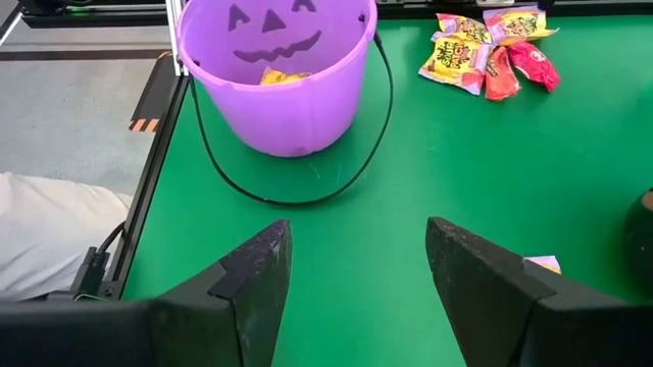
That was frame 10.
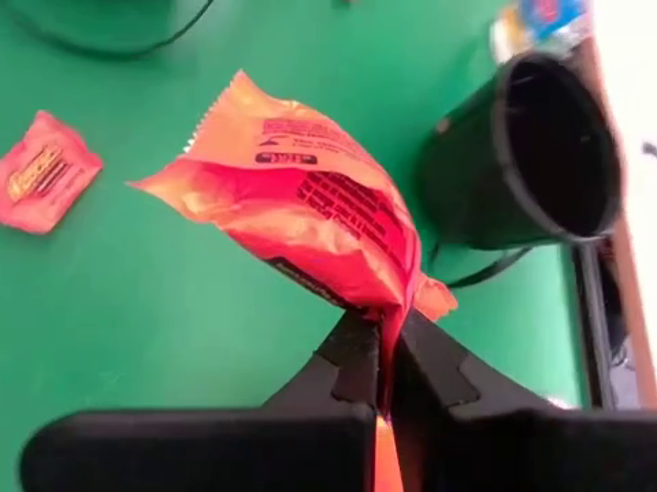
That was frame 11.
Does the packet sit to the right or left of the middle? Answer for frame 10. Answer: right
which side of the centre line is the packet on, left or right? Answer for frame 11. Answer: left
